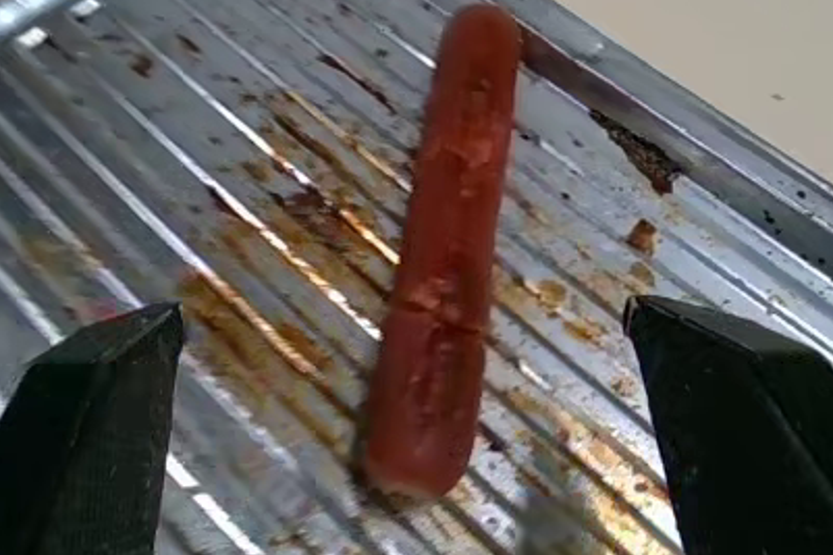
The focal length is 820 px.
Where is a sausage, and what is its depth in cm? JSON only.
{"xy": [426, 387], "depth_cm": 12.3}
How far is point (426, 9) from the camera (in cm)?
18.5
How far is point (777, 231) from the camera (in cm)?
15.6
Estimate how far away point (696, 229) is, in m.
0.157
